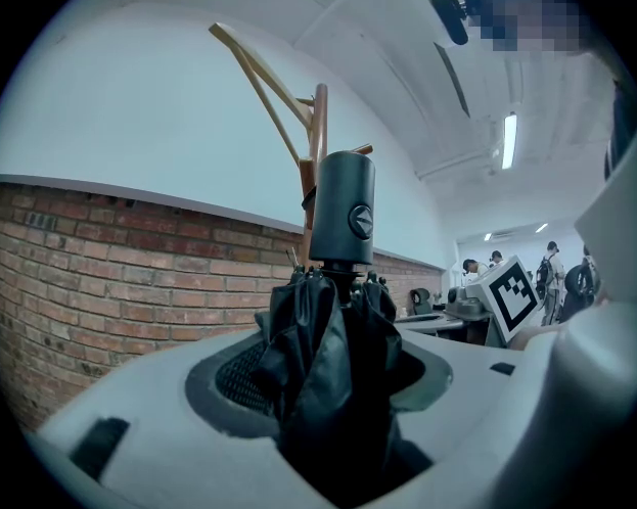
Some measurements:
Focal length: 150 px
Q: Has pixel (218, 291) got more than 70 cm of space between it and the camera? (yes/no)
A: No
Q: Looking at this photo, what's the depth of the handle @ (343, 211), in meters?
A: Around 0.093 m
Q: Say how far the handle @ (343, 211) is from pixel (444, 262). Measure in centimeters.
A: Around 327.9 cm
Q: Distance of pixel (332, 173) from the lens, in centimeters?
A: Around 9.6 cm
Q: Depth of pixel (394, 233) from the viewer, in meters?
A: Around 1.076 m
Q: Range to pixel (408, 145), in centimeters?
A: Around 175.1 cm
